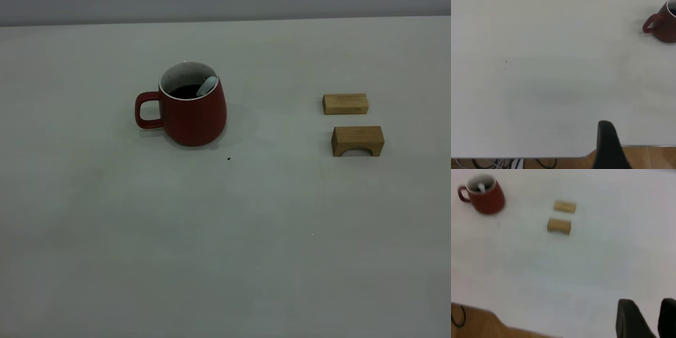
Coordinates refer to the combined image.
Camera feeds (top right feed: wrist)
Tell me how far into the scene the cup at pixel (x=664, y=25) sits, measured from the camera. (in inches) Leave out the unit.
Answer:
20.7
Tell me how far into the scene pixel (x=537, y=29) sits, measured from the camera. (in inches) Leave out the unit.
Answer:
23.3
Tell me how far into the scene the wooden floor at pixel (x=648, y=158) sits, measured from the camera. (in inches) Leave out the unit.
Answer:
54.1
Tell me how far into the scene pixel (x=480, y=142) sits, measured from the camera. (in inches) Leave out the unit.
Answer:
18.2
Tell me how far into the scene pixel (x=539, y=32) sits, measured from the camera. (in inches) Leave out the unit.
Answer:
23.1
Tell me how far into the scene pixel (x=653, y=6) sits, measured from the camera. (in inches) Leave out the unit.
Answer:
24.7
